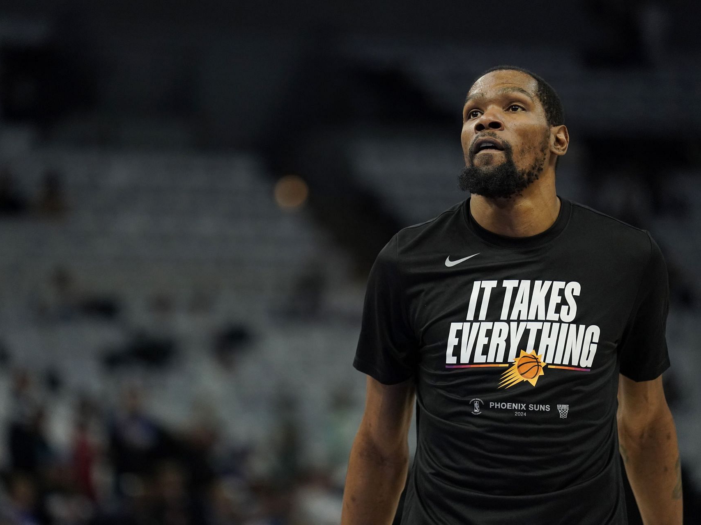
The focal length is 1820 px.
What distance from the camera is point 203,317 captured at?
18.5m

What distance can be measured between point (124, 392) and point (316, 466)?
1.51m

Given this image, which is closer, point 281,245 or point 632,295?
point 632,295

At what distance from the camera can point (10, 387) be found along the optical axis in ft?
49.0

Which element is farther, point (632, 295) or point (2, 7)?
point (2, 7)

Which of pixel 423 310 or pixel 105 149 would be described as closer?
pixel 423 310

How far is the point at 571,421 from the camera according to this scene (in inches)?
117

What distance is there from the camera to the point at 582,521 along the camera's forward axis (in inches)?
117

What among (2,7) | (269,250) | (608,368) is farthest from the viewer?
(2,7)

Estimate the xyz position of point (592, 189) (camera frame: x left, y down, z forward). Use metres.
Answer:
(-3.05, -0.92, 22.90)

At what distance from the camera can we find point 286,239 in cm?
2198

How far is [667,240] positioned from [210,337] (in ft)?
22.4

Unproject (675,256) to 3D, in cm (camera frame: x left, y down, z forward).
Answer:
(-382, -7, 2135)

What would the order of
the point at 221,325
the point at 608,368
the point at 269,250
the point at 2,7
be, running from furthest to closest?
1. the point at 2,7
2. the point at 269,250
3. the point at 221,325
4. the point at 608,368

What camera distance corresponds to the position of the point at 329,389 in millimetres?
16515

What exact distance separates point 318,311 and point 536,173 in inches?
633

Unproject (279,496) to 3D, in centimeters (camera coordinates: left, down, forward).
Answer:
(46, 150, 1157)

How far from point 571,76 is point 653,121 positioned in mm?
1839

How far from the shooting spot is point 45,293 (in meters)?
18.4

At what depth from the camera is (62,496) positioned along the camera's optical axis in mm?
11632

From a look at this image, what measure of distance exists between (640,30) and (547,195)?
24216mm

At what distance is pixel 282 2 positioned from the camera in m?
26.9

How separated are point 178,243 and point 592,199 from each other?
5186 mm
